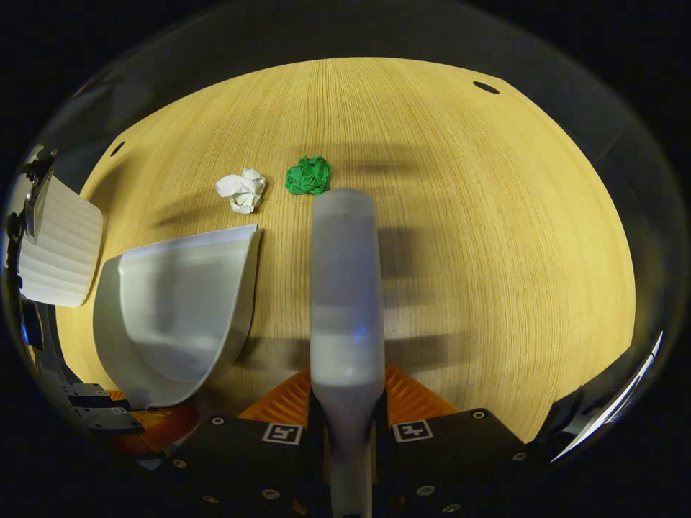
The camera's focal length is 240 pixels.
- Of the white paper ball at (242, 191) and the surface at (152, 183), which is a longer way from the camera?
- The surface at (152, 183).
